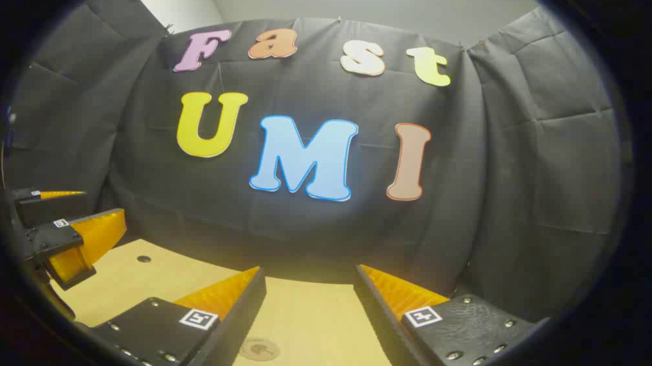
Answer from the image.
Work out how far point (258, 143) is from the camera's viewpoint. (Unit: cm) Approximately 64.8 cm.
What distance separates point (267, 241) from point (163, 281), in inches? Approximately 16.2 in.
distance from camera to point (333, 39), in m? Estimated at 0.650 m.
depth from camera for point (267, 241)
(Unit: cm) Somewhere near 63.7 cm.
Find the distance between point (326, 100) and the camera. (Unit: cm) 65.4 cm, roughly.
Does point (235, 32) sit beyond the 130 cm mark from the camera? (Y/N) N
